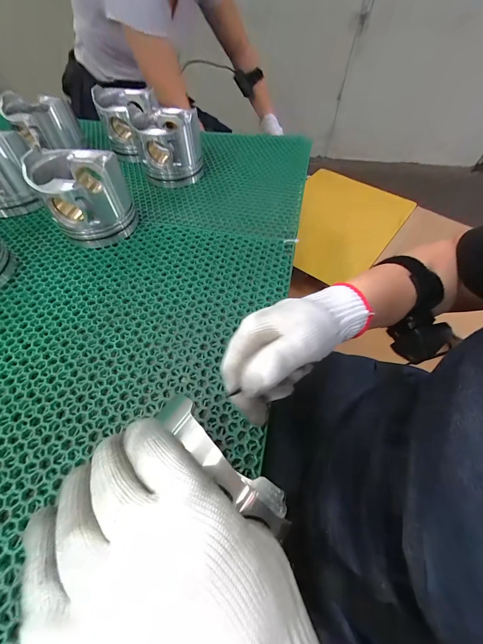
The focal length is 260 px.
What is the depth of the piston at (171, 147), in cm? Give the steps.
Edge pixels: (168, 108), (168, 187)
Physical size ≈ 14.6 cm
Size in pixels = 187 - 108 = 79 px
Depth = focal length · physical size / size in pixels = 260 · 14.6 / 79 = 48.1 cm
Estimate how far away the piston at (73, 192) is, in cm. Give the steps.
Edge pixels: (24, 179), (125, 179)
Physical size ≈ 14.7 cm
Size in pixels = 125 - 24 = 101 px
Depth = focal length · physical size / size in pixels = 260 · 14.7 / 101 = 37.8 cm
